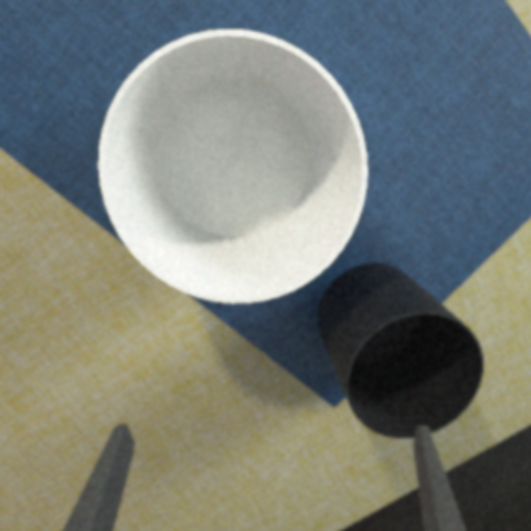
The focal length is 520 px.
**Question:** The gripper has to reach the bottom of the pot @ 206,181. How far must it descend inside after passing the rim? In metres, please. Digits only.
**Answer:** 0.064

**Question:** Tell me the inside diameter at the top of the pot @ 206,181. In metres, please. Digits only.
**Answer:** 0.097

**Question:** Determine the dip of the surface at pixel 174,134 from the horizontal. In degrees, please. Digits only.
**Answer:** 0

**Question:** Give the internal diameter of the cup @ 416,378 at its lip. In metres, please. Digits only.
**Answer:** 0.063

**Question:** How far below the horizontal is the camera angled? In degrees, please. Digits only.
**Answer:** 73

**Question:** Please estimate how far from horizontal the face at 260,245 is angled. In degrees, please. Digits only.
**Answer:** 75

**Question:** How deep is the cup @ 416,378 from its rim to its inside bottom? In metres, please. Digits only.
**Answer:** 0.075

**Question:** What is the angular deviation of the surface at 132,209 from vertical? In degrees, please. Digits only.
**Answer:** 8

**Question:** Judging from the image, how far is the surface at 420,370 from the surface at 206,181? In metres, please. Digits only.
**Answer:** 0.153

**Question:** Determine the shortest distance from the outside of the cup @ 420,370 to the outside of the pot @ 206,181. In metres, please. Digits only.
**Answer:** 0.034

